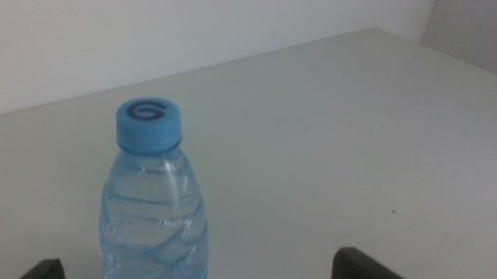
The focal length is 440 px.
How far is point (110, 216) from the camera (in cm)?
24.0
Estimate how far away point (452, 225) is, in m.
0.394
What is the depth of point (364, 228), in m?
0.390
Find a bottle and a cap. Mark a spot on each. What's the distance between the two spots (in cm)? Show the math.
Bottle: pixel (154, 233), depth ≈ 23.5 cm
Cap: pixel (147, 115), depth ≈ 21.6 cm
Gap across the image ≈ 6.1 cm
Depth gap = 23.5 - 21.6 = 1.9 cm
Straight-line distance = √(gap across the image² + depth gap²) = √(6.1² + 1.9²) = 6.4 cm
